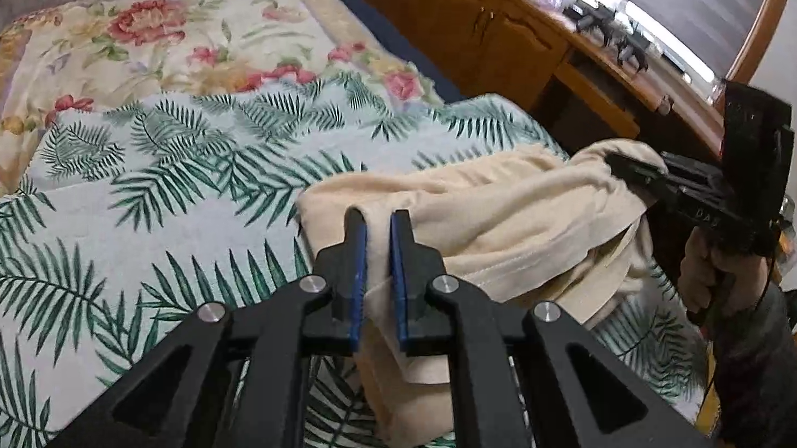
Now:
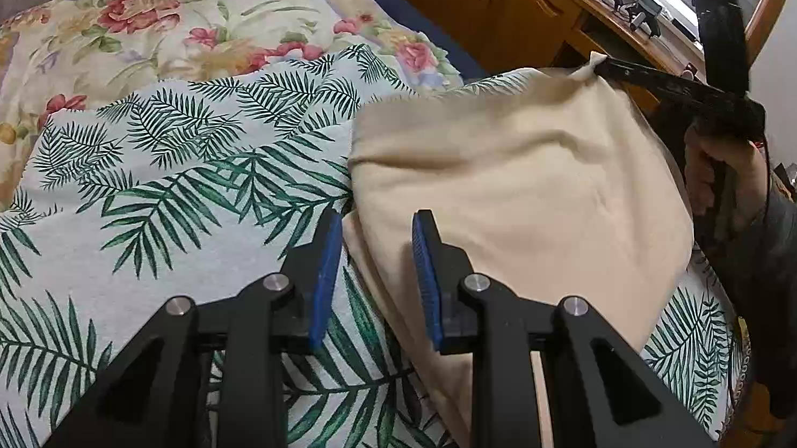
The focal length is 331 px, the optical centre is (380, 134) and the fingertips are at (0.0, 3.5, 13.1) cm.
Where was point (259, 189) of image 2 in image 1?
[237, 174]
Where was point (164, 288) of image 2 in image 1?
[154, 240]
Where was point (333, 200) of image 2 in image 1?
[293, 188]
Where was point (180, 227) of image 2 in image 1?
[173, 197]
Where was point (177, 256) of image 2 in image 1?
[168, 217]
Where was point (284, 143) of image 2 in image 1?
[262, 144]
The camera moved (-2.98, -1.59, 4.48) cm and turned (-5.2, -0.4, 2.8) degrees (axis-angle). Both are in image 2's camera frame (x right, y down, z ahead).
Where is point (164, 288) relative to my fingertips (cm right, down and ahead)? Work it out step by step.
Match in image 1: (154, 240)
Lens distortion: too large to triangulate
Estimated depth ≈ 11.5 cm
Right of the camera ≈ -9.8 cm
Down from the camera ≈ 7.0 cm
Offset = (right, down, depth) − fingertips = (-9.8, 7.0, 11.5) − (0.0, 3.5, 13.1) = (-9.8, 3.5, -1.6) cm
Would closing now pinch that exact spot? no
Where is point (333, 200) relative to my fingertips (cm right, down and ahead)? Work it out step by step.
Match in image 1: (293, 188)
Lens distortion: small
Corrected for the turn = (293, 188) rotated by (5.2, 0.4, -2.8) degrees = (298, 162)
Shift in y = 162 − 200 = -38 px
Pixels from centre = 162 − 134 = 28 px
Depth = (focal length × move down − pixels from centre × move ahead) / shift = (331 × (-1.59) − 28 × 4.48) / (-38) = (-526.29 − 125.44) / (-38) = -651.73 / (-38) = 17.2 cm
Right of the camera = (x − centre x) × depth / focal length = (333 − 380) × 17.2 / 331 = -2.4 cm
Down from the camera = (y − centre y) × depth / focal length = (200 − 134) × 17.2 / 331 = 3.4 cm
Offset = (right, down, depth) − fingertips = (-2.4, 3.4, 17.2) − (0.0, 3.5, 13.1) = (-2.4, -0.1, 4.1) cm
Would closing now pinch that exact spot? no
